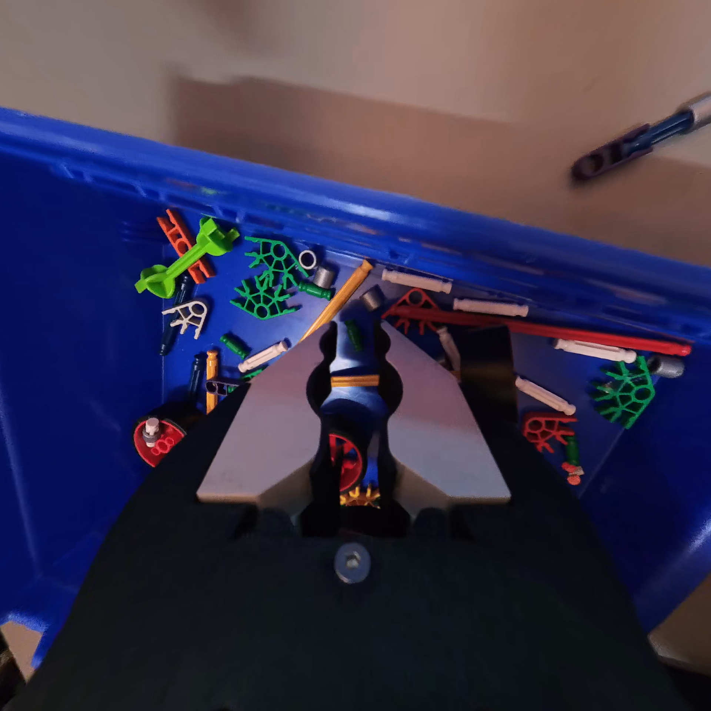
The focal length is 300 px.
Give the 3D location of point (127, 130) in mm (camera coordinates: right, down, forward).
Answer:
(-115, -114, 151)

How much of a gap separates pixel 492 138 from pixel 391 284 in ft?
0.239

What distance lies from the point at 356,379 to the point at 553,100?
0.478ft

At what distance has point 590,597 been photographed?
49mm

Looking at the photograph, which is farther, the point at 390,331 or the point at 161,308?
the point at 161,308

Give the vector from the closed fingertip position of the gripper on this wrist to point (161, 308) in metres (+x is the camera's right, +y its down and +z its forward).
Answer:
(-0.115, -0.012, 0.025)

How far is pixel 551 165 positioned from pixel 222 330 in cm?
18.1

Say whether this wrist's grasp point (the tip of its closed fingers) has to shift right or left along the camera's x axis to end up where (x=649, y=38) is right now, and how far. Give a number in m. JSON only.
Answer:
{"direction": "right", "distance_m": 0.106}

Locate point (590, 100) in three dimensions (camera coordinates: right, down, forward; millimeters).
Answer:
(92, -99, 116)

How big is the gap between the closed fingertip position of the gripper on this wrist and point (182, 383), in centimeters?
12.4

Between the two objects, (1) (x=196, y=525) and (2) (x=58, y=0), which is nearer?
(1) (x=196, y=525)

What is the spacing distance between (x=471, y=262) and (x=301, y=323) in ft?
0.376

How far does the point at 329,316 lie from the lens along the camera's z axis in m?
0.156

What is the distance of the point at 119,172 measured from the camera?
70mm

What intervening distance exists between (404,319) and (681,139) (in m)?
0.125

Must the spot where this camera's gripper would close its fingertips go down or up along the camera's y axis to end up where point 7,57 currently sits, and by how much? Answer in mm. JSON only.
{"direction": "up", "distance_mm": 134}

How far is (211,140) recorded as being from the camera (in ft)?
0.478

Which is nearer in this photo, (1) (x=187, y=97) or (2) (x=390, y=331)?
(2) (x=390, y=331)

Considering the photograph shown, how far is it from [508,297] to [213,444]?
0.132m

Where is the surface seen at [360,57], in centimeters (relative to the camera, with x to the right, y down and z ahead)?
(0.2, -12.5, 12.5)

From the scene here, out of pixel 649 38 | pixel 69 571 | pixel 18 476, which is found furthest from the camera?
pixel 69 571

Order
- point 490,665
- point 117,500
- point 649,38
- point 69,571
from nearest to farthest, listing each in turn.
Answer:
point 490,665, point 649,38, point 69,571, point 117,500

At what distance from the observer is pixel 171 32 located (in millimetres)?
134

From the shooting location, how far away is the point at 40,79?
0.151 metres

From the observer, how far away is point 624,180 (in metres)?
0.122

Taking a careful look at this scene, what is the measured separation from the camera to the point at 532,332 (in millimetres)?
137

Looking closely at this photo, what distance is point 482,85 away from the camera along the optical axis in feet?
0.397
